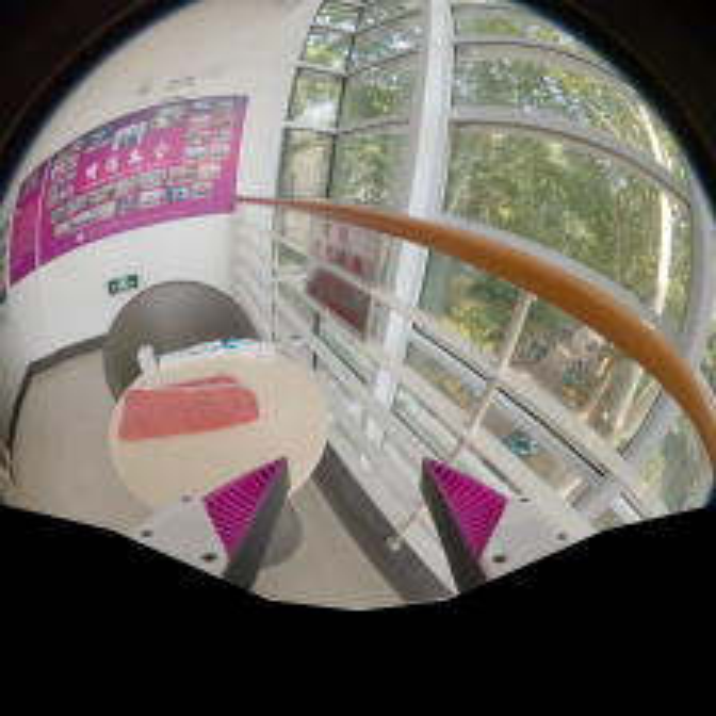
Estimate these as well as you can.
Which is the far one, the point at [429, 362] or the small round white table @ [145, 468]? Answer: point at [429, 362]
What's the range from the camera to the curved wooden handrail @ [481, 257]? Report lengths in cm. Answer: 39
What is the Euclidean distance between the grey chair @ [177, 321] and the small round white table @ [145, 468]? Report lengths in cm. Answer: 102
